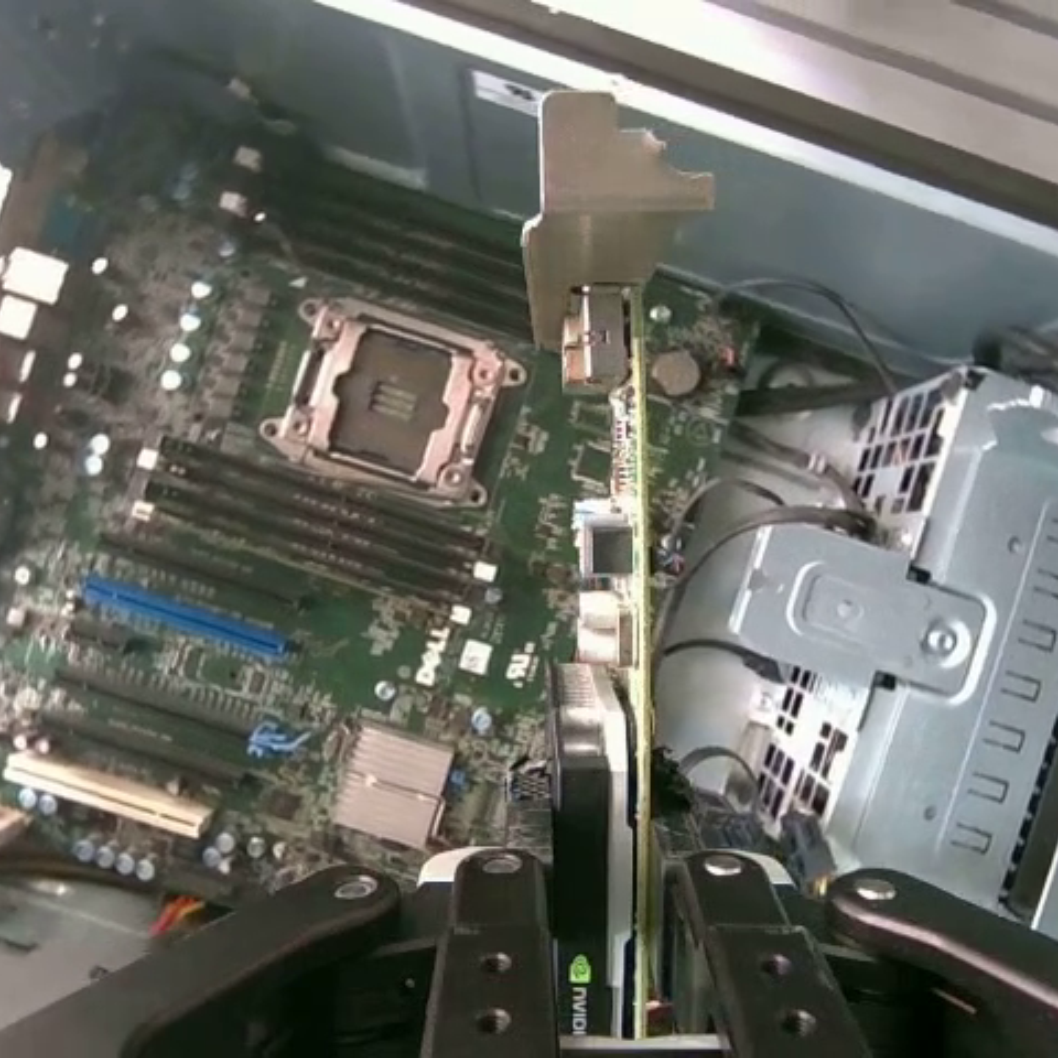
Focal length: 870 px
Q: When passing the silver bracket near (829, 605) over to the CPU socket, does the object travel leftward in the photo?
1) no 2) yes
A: 2
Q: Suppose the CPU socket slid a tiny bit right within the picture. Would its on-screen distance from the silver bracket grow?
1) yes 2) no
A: 2
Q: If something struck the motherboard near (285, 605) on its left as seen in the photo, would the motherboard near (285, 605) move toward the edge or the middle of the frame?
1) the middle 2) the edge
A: 1
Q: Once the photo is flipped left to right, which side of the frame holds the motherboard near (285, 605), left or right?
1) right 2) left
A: 1
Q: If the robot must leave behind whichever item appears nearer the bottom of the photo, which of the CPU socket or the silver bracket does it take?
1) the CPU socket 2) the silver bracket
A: 1
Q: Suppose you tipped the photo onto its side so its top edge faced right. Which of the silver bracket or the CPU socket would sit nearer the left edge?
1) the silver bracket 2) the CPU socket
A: 1
